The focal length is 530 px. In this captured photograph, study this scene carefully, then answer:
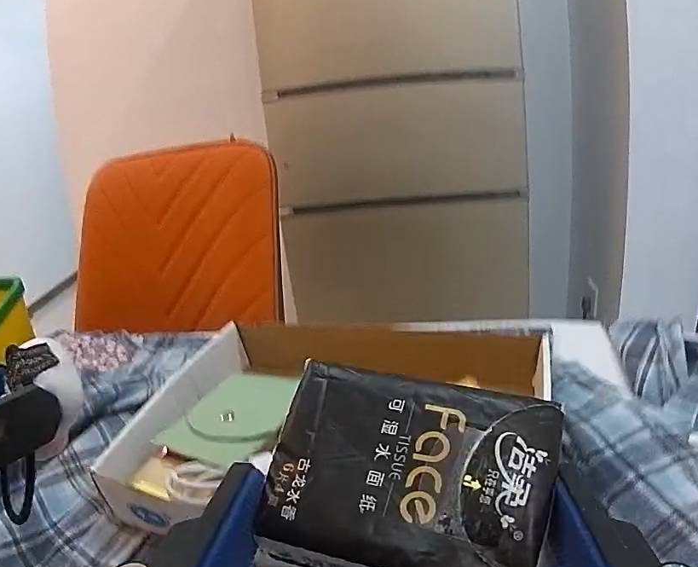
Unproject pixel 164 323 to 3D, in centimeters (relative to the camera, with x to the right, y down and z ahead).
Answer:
(-23.6, 4.7, 64.1)

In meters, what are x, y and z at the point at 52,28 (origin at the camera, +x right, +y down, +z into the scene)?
(-1.052, -0.907, 1.463)

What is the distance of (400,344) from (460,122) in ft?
2.363

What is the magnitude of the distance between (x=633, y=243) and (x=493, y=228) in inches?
14.08

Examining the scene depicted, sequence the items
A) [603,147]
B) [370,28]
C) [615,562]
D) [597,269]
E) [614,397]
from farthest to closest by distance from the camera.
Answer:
[597,269] > [603,147] > [370,28] > [614,397] > [615,562]

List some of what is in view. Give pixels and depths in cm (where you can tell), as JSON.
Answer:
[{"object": "white cable", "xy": [188, 481]}, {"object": "black tissue pack", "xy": [414, 468], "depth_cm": 10.6}, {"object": "green pouch", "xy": [227, 417], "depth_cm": 31.0}]

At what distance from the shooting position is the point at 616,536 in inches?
3.07

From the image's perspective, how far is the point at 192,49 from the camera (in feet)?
4.780

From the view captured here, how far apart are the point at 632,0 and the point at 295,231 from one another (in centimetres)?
89.2

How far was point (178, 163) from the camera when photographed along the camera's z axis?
0.601 metres

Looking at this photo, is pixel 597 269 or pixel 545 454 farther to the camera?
pixel 597 269

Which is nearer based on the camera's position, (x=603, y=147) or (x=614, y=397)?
(x=614, y=397)

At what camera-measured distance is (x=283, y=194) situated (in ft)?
3.509

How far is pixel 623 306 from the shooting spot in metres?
1.133

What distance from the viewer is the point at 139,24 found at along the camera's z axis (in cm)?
144.0

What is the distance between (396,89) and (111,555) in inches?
36.04

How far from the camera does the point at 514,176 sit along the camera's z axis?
990 mm

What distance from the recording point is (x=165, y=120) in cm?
154.8
